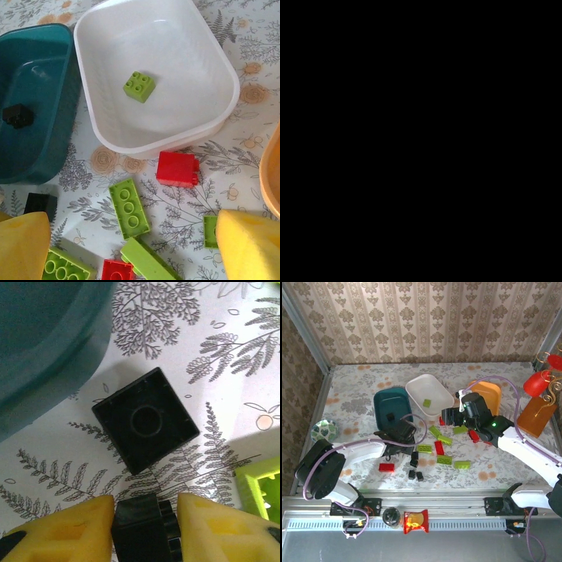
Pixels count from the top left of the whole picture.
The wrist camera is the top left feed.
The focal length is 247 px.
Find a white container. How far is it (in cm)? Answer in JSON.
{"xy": [109, 36], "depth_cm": 39.6}
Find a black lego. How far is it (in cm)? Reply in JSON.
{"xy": [18, 114], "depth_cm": 35.7}
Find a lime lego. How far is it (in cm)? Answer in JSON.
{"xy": [139, 86], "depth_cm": 32.8}
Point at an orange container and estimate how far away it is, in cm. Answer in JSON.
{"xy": [279, 168], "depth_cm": 26.0}
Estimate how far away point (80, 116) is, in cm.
36.7
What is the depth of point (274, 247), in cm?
6.3
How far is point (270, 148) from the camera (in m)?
0.21
